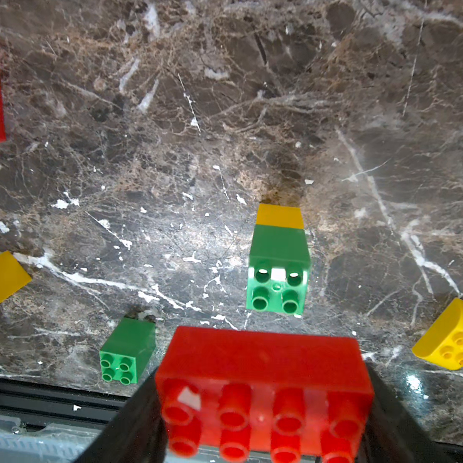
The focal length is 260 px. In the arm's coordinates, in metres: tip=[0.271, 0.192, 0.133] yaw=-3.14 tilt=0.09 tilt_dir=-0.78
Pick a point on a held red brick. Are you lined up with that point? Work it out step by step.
Held red brick: at (264, 385)
Going straight down, the gripper lands at: (264, 378)
Offset right in the picture ~ 0.001 m
Offset up in the picture ~ 0.017 m, ignoring height (the point only appears below the landing spot because of the viewpoint)
Picture right, in the arm's axes = (cos(yaw), sin(yaw)) = (cos(-3.14), sin(-3.14)) = (-1.000, -0.002)
Picture up, in the arm's axes = (-sin(yaw), cos(yaw)) = (0.002, -1.000)
Move = offset right * picture right + offset up * picture up = 0.001 * (-1.000, -0.002) + 0.017 * (0.002, -1.000) = (-0.001, -0.017) m
Target = tip + move = (0.271, 0.192) + (-0.001, -0.017) = (0.270, 0.175) m
Length of the move = sqrt((-0.001)**2 + (-0.017)**2) = 0.017 m
Lined up (within 0.02 m)? 0.017 < 0.02, so yes
